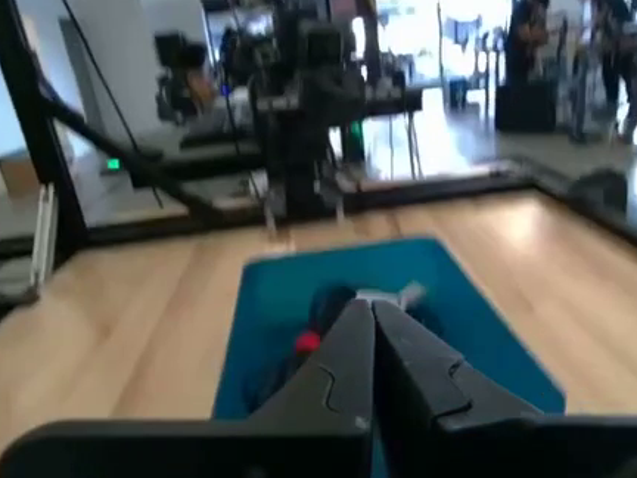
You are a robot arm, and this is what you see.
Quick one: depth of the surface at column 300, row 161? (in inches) approx. 28.6 inches
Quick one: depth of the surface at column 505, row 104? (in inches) approx. 163.3 inches
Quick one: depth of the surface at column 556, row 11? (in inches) approx. 147.5 inches
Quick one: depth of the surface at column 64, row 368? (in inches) approx. 17.8 inches
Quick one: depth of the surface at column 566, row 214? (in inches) approx. 25.1 inches
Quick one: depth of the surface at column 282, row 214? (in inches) approx. 29.3 inches
